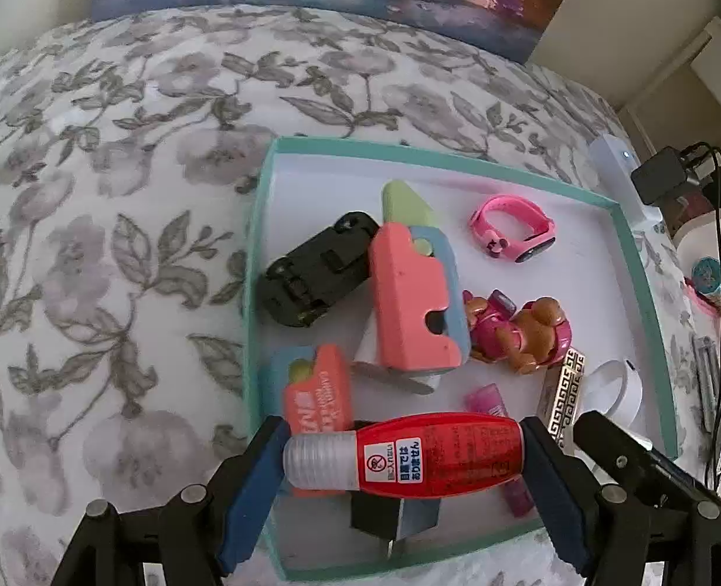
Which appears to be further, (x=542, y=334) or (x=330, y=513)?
(x=542, y=334)

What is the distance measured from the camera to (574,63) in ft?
1.349

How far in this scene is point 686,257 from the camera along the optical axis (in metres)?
0.333

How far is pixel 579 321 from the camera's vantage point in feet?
0.755

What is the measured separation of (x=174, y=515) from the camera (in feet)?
0.192

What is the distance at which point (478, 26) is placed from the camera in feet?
1.110

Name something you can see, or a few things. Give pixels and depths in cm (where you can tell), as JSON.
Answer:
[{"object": "magenta tube", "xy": [490, 403], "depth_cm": 18.2}, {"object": "teal-rimmed tray", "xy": [258, 277], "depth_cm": 16.7}, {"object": "clear cap", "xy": [322, 461]}, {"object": "grey floral cover", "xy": [80, 230]}, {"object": "black clip", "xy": [317, 271], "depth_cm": 17.6}]

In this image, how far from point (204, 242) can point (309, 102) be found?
0.142m

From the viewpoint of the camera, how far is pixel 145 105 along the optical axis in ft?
0.743

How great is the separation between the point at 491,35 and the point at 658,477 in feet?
1.569

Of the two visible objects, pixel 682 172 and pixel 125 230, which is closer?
pixel 125 230

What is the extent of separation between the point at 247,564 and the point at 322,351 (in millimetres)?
118

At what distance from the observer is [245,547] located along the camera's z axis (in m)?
0.062

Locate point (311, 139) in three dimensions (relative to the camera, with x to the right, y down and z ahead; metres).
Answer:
(-0.031, -0.092, 0.202)

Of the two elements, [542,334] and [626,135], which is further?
[626,135]

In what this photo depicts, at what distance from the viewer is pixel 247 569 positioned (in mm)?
135

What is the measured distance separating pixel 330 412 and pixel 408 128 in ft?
0.727

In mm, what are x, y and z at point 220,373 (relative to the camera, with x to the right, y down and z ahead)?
(-73, 40, 172)
